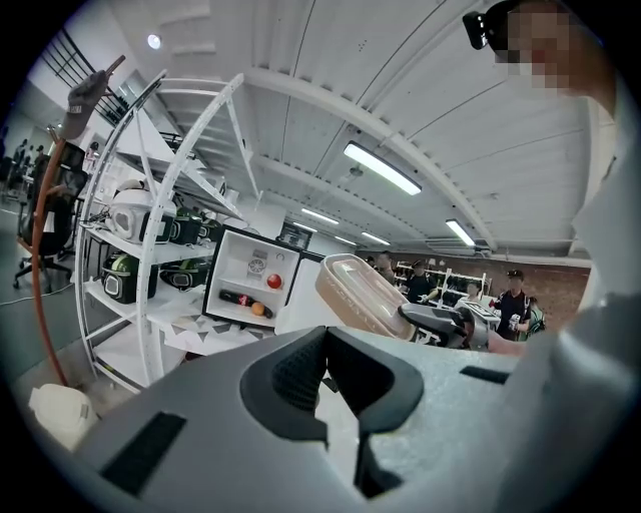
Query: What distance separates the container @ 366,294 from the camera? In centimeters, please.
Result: About 20.6 cm
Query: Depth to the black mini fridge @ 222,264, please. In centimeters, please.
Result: About 70.8 cm
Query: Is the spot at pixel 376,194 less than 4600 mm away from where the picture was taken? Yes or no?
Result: Yes
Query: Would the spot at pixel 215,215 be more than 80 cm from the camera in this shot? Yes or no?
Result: Yes
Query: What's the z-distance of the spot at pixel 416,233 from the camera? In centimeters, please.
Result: About 386.4 cm
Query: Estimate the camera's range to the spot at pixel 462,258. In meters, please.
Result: About 3.185 m
